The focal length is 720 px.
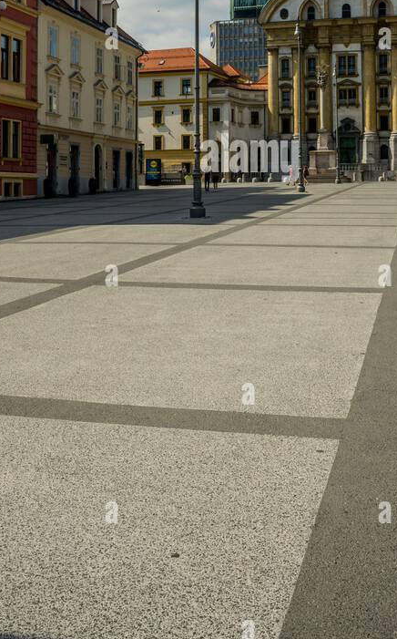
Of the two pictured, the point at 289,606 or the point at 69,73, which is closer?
the point at 289,606

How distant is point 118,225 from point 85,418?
587 inches

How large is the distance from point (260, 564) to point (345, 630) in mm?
484

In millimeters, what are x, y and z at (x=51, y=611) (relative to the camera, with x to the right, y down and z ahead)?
(-514, 1013, 2802)

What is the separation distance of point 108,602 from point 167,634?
295 millimetres

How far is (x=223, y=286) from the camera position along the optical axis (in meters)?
9.38

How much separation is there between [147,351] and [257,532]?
3.12 m

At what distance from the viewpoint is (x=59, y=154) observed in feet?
131

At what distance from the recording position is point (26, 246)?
1449 cm

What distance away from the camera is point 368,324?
712cm

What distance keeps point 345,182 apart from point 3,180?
42.2 meters

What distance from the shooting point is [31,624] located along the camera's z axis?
272 centimetres

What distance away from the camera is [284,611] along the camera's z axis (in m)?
2.74

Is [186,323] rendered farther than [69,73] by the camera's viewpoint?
No

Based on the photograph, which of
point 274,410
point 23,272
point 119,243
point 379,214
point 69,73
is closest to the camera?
point 274,410

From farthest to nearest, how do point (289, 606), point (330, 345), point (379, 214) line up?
1. point (379, 214)
2. point (330, 345)
3. point (289, 606)

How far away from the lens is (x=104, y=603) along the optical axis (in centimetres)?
284

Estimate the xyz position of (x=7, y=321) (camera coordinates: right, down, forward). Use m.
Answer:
(-1.93, -0.01, 7.56)

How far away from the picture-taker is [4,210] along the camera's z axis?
27.0m

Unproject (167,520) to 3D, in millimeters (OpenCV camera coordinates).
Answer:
(-128, 873, 3410)

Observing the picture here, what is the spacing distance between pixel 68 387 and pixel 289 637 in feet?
9.98

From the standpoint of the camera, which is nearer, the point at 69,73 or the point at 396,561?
the point at 396,561

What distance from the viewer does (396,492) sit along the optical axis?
3.62m
